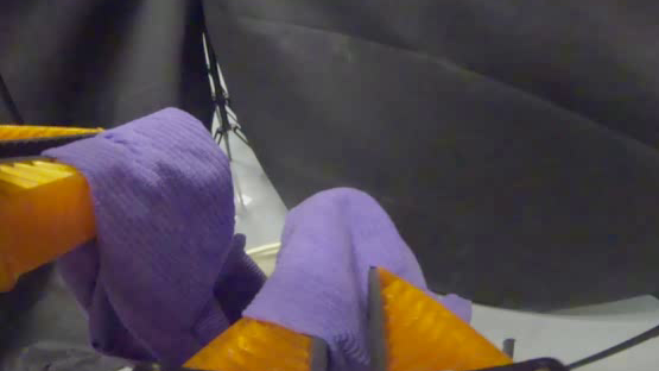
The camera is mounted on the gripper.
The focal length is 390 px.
I need to know which of the point at (430, 156) and the point at (464, 77) is farther from the camera.
1. the point at (430, 156)
2. the point at (464, 77)
Answer:
1
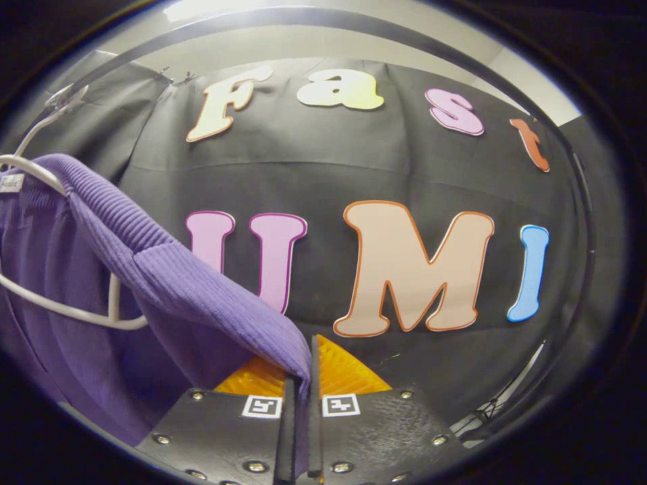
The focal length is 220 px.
I need to know which of the point at (416, 346) and the point at (243, 391) is farther from the camera.
1. the point at (243, 391)
2. the point at (416, 346)
Answer:
2
